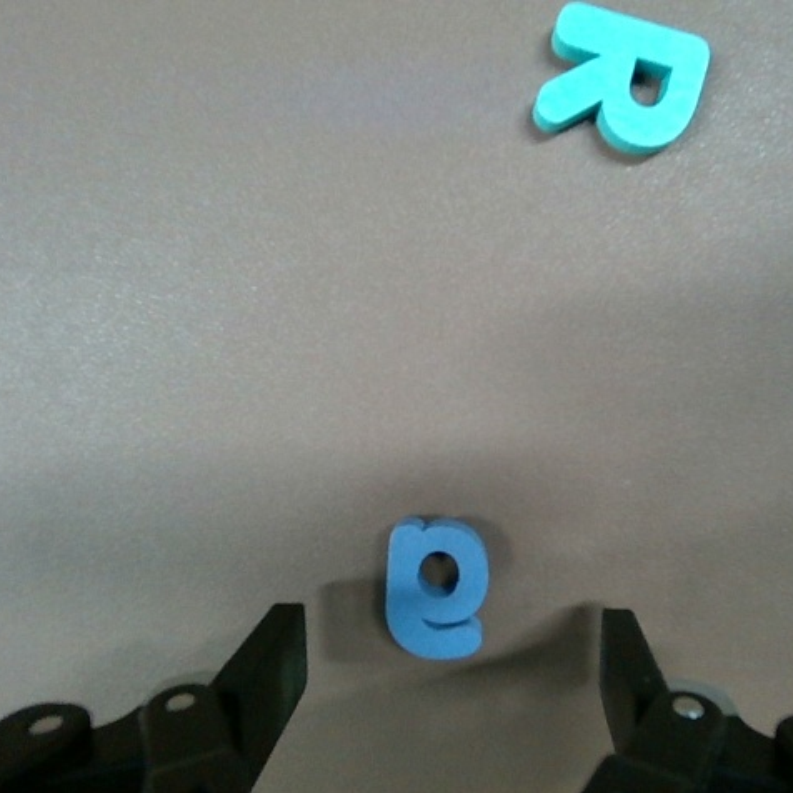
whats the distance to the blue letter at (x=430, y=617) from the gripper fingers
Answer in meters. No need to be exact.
0.02 m
